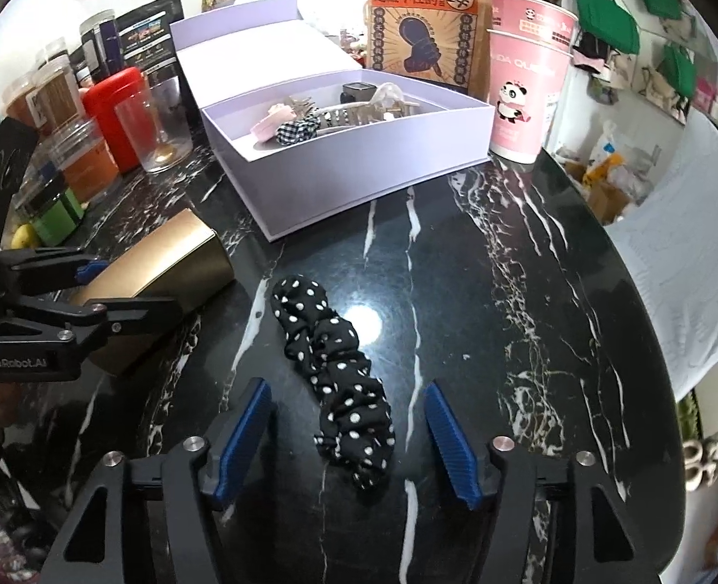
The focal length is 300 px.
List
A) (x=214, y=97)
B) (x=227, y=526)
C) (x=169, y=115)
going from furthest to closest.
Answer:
(x=214, y=97) → (x=169, y=115) → (x=227, y=526)

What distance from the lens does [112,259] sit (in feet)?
0.641

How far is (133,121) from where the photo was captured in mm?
227

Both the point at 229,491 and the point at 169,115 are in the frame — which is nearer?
the point at 229,491

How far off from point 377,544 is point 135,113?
0.412 m

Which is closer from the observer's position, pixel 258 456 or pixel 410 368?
pixel 258 456

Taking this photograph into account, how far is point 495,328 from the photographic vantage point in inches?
5.64

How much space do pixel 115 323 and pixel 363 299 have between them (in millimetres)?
126

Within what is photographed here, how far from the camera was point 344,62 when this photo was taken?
1.074 ft

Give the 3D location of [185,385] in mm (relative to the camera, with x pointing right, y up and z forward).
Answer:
(-87, -47, 128)

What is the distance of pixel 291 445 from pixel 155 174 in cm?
36.0

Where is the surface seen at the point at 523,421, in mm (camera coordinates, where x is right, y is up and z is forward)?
(75, -57, 112)

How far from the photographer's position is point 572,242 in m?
0.184

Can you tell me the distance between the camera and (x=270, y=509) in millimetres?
94

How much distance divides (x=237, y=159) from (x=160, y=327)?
0.384 ft

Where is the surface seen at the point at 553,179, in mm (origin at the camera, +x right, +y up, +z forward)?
(198, 116, 244)

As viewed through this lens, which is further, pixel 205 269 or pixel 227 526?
pixel 205 269

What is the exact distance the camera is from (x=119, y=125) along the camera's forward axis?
0.263 meters

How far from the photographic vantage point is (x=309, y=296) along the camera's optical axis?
131 millimetres

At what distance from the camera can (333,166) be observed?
17.7 cm

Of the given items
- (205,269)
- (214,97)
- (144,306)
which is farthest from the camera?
(214,97)

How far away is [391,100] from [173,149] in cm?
25.5

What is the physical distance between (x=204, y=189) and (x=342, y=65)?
25.6cm
